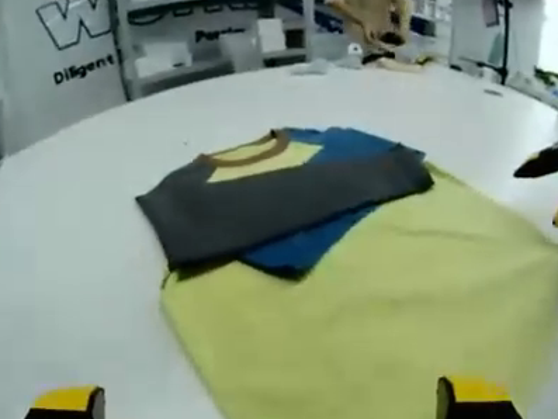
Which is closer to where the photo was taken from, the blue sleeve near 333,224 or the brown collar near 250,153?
blue sleeve
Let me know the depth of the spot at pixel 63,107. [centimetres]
188.4
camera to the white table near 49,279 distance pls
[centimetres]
22.8
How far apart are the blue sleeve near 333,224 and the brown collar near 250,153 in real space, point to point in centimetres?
18.1
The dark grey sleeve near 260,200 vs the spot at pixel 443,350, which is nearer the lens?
spot at pixel 443,350
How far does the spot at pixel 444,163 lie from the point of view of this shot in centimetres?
37.8
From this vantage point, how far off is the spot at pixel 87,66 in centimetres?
188.1
